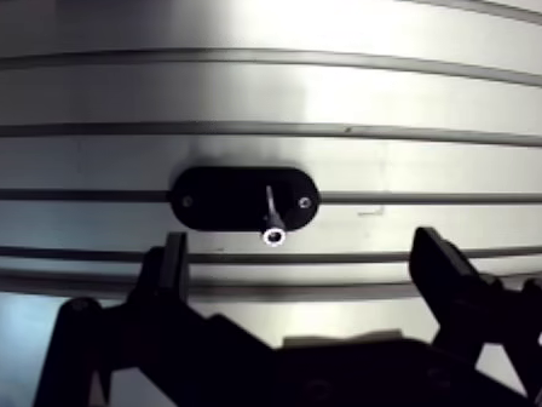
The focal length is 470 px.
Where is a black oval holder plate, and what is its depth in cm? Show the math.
Position in the image: (218, 196)
Opposite edges: (169, 199), (318, 199)
Span in pixels = 318 − 169 = 149 px
True span ≈ 10.4 cm
Distance from the camera = focal length × true span / span in pixels = 470 × 10.4 / 149 = 32.8 cm
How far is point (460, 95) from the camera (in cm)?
30.4
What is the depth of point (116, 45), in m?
0.296
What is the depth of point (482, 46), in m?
0.291
